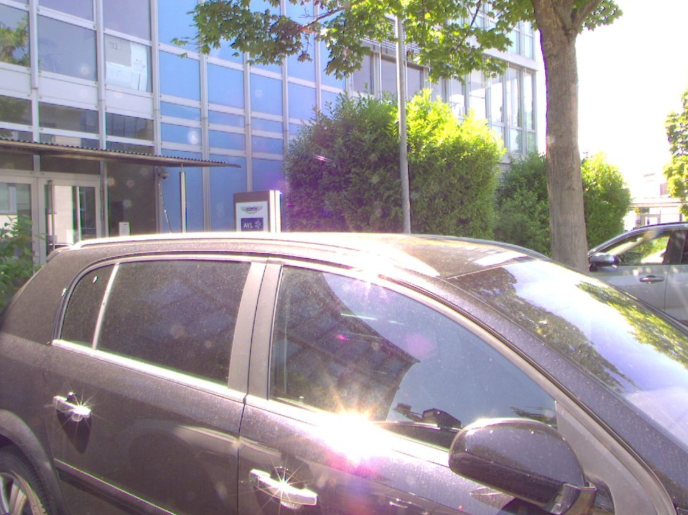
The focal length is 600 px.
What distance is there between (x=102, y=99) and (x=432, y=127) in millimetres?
6038

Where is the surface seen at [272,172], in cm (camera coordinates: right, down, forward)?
(-168, -191, 1384)

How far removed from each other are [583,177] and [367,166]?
5886 mm

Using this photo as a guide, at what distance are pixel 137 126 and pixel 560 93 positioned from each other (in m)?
8.87

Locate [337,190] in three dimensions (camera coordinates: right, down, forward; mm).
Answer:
(-121, -1199, 11122)

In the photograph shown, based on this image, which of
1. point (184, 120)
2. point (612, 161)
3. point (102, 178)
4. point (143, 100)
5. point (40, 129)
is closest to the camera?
point (40, 129)

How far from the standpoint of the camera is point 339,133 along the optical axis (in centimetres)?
1158

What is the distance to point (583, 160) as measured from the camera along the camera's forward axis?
5.19 metres

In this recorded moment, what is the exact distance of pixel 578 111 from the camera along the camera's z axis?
5.16 meters

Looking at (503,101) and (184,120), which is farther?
(503,101)

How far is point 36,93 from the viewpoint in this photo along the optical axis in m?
9.33

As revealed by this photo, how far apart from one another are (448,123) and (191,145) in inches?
206

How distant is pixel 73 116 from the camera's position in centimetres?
1082

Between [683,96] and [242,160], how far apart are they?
21892mm

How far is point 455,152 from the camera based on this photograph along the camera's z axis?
38.2ft

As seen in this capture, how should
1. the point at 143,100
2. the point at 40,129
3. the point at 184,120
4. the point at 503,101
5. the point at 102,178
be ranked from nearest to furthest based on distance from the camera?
the point at 40,129 < the point at 102,178 < the point at 143,100 < the point at 184,120 < the point at 503,101

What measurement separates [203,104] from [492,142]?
607 centimetres

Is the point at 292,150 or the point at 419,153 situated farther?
the point at 292,150

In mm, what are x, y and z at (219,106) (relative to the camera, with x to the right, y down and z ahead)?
(-2679, -3107, 12581)

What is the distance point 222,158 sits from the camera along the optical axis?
41.7ft

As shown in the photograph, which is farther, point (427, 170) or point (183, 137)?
point (183, 137)

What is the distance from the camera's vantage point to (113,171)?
1213 cm

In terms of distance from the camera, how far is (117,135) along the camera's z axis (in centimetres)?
1204
